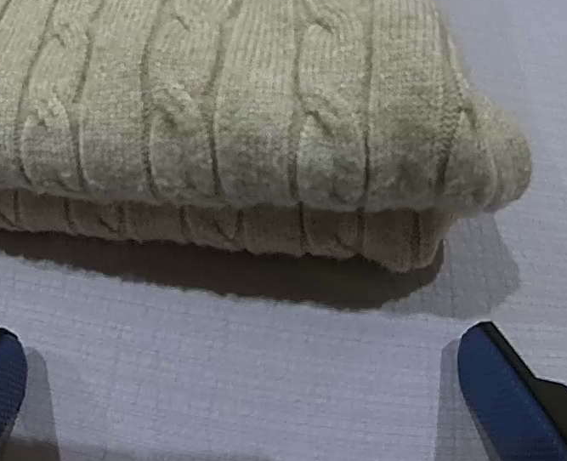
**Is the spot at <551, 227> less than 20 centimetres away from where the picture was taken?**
yes

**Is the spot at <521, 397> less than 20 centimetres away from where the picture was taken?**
yes

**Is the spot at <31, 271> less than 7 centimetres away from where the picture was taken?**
no

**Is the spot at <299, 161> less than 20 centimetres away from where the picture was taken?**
yes

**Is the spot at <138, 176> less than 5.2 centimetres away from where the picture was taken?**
no

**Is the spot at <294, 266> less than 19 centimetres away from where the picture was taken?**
yes

